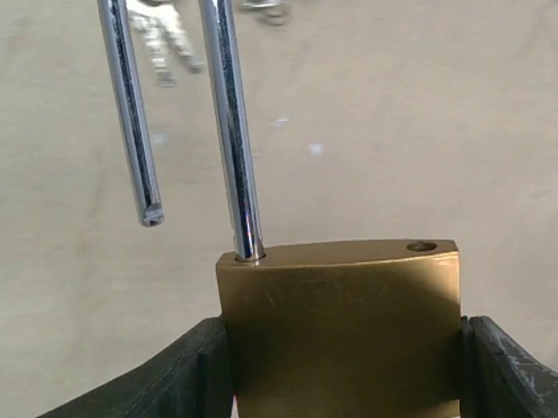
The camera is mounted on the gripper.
Which is farther away in this picture, pixel (116, 393) or pixel (469, 305)?
Answer:
Pixel (469, 305).
Checking: how far is pixel (92, 222) from my camera right now? Use cm.
Answer:
It's 23.7 centimetres away.
From this vantage point, how far off is pixel (111, 353)? Use cm.
Answer:
About 24.1 centimetres from the camera.
How far away does pixel (41, 35) sit from the point where this was shot? Use cm.
Answer:
That's 22.7 centimetres.
How far back from the lens is pixel (248, 95)? Use cm.
Answer:
Approximately 25.8 centimetres.
